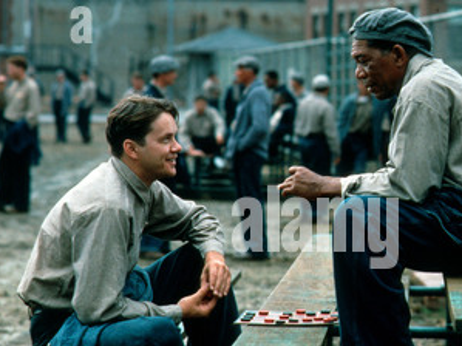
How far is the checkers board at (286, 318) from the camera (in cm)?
403.5
